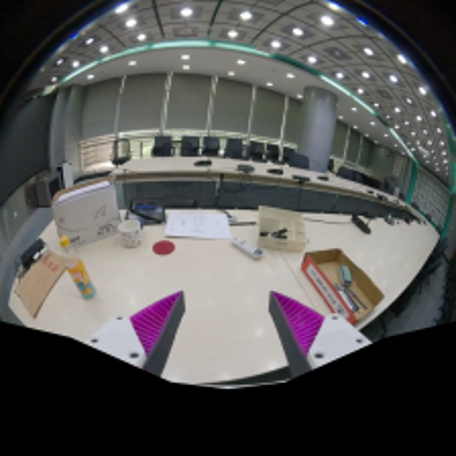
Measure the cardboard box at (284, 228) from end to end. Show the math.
Actual size: about 21.3 cm
Edges: (259, 226), (304, 231)
Size in the image = sqrt((304 - 259)^2 + (231 - 226)^2) = 45 px
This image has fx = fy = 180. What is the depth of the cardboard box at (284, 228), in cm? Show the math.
Distance from the camera = focal length * actual size / size in the image = 180 * 21.3 / 45 = 85.2 cm
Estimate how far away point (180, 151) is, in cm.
447.3
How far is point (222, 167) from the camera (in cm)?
203.4
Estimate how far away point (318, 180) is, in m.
2.33
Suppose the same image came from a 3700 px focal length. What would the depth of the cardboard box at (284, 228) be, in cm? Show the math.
Distance from the camera = focal length * actual size / size in the image = 3700 * 21.3 / 45 = 1751.3 cm
